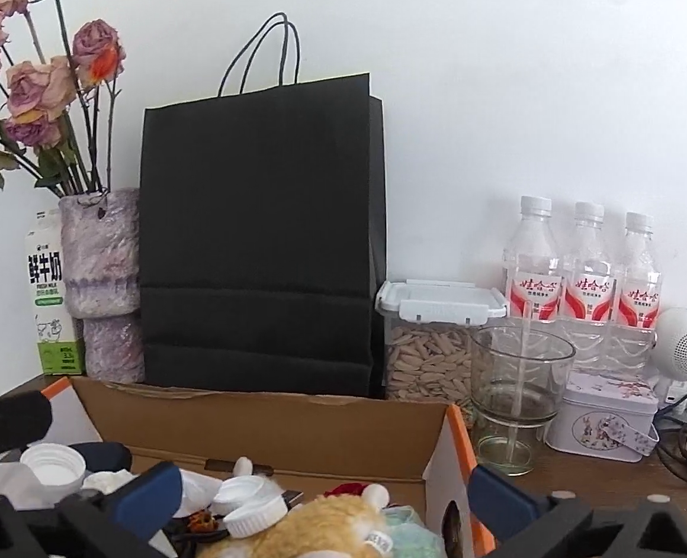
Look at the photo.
Looking through the camera, the surface at 264,371 is about 427 mm away.
Judging by eye, the surface at 398,296 is 407 mm from the camera.
From the viewpoint of this photo, the surface at 352,210 is 379 mm away.
Of the surface at 607,400 and the surface at 222,240, the more remote from the camera is the surface at 222,240.
Along the camera's viewing axis, the surface at 289,271 is 408 mm out.
